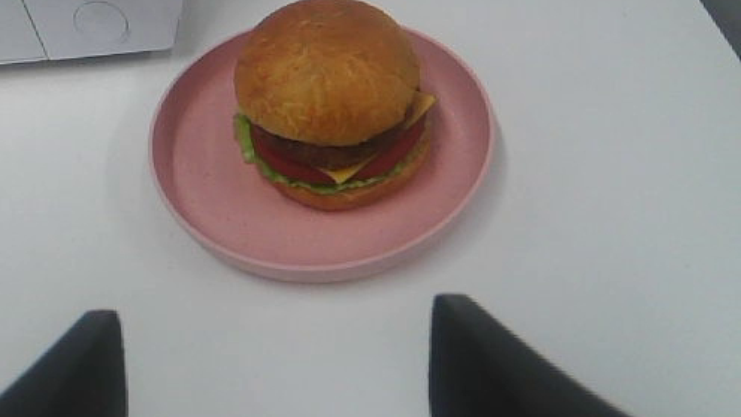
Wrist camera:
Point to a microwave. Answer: not in this picture
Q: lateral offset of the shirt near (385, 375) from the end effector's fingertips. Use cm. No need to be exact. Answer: no shirt in this image
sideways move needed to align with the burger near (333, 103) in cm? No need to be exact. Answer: right 4
